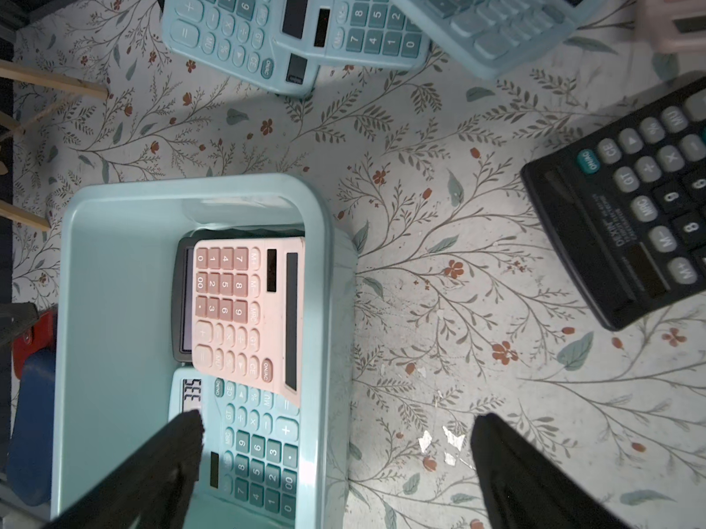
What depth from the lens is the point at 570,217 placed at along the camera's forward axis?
0.21 m

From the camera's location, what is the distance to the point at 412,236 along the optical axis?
28.1cm

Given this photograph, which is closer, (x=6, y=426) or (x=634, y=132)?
(x=634, y=132)

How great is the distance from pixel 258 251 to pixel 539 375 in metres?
0.25

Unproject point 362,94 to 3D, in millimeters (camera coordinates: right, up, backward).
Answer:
(9, 158, -295)

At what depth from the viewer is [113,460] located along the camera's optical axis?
0.24 metres

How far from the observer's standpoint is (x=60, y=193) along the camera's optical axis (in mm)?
433

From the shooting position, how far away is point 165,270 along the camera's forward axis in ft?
0.93

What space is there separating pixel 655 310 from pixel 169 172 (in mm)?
486

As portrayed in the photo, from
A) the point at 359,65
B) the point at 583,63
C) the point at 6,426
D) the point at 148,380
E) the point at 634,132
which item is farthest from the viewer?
the point at 6,426

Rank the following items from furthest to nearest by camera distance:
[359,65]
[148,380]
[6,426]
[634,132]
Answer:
[6,426]
[359,65]
[148,380]
[634,132]

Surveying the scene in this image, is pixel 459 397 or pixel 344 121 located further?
pixel 344 121

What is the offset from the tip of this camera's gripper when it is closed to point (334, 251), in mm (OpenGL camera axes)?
(-6, 55, -59)

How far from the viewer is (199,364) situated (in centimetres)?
27.5

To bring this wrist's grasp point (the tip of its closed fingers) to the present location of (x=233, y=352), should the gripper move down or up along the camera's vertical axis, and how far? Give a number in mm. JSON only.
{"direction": "down", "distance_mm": 23}

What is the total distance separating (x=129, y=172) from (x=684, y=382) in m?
0.60

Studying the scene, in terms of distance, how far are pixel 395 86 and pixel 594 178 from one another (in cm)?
17.9

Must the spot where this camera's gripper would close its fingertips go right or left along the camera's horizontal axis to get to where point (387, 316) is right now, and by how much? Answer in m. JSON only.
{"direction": "right", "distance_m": 0.036}

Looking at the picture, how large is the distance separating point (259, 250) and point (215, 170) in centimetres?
16.0

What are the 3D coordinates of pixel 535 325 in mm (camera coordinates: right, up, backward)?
(149, -47, -252)

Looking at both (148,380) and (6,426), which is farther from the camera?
(6,426)

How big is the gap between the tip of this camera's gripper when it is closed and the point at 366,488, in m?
0.25

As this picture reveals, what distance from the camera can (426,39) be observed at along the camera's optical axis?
0.869 feet

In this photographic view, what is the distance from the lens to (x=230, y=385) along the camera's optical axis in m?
0.28

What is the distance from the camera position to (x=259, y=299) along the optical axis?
0.819ft

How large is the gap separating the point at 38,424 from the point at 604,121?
700 millimetres

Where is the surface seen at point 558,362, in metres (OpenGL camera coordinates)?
(0.164, -0.073, -0.247)
